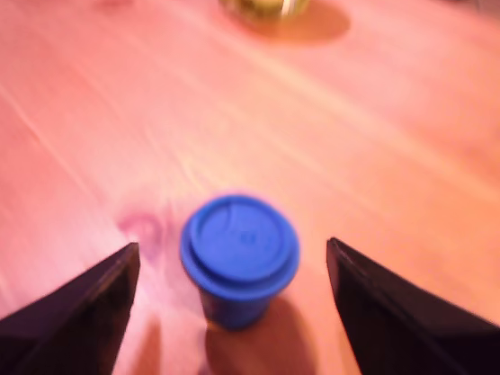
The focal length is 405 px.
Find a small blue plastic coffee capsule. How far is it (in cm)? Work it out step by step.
Location: (240, 259)
Opposite edges: (192, 280), (296, 233)
Apparent span = sqrt((296 - 192)^2 + (280 - 233)^2) = 114 px
Physical span: about 3.4 cm
Distance = focal length * physical span / apparent span = 405 * 3.4 / 114 = 12.1 cm
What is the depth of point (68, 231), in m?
0.17
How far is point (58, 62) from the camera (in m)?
0.26
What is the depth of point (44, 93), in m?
0.23
